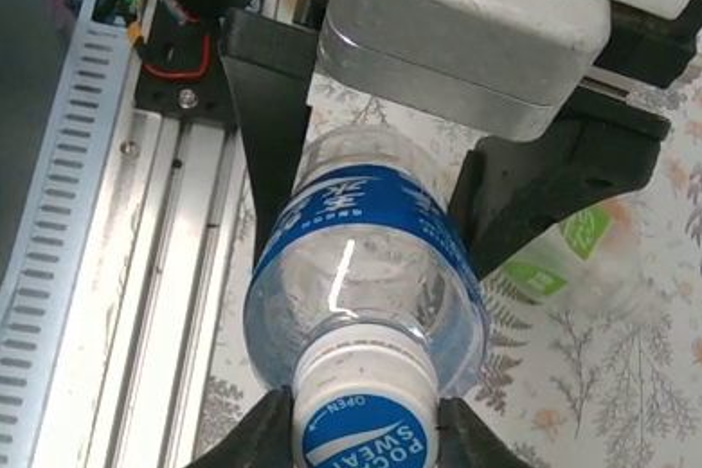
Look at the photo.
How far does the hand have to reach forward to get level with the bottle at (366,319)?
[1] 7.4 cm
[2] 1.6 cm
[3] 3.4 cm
2
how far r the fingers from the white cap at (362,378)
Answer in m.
0.017 m
